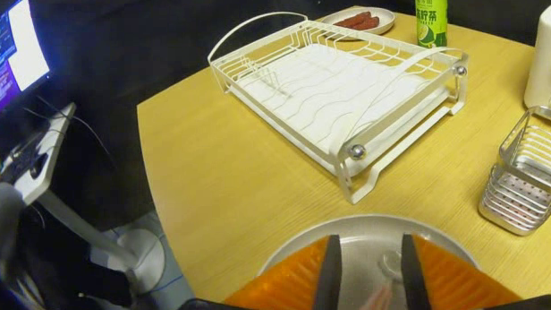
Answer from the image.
**Question:** How far away does the plate at [368, 232] sit from the point where this was shot in cm? Number only.
**Answer:** 24.8

**Question:** Let me know the depth of point [454, 31]. I need it in cm. Number only.
**Answer:** 51.9

**Question:** Say the depth of point [227, 94]. I need it in cm. Number only.
**Answer:** 59.1

**Question:** For the log: distance between the plate at [368, 232] and point [454, 31] in cm? Number only.
**Answer:** 58.1

**Question:** Need depth of point [450, 106] from the camera. I need it in cm. Number only.
**Answer:** 35.4

**Question:** I'd like to know the distance between point [321, 112] and point [450, 106]. I need it in cm. Number only.
**Answer:** 19.0

